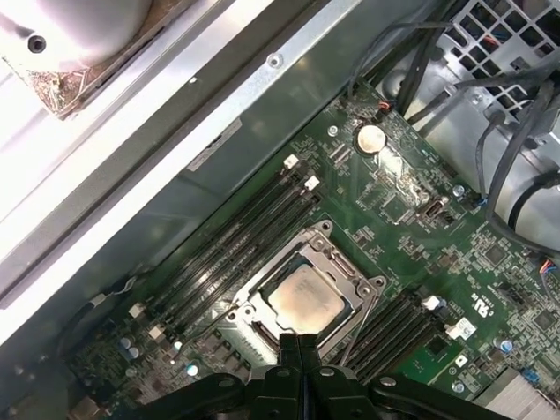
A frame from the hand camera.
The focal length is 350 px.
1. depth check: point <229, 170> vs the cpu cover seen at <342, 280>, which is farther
The cpu cover seen at <342, 280>.
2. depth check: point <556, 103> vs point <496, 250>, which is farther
Point <496, 250>.
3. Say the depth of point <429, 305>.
0.234 metres.
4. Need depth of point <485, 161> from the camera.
0.268 metres.
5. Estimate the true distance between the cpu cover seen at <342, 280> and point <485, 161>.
0.145 metres.
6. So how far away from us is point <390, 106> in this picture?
0.239 metres.
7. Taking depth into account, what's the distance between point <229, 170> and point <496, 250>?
0.199 metres.
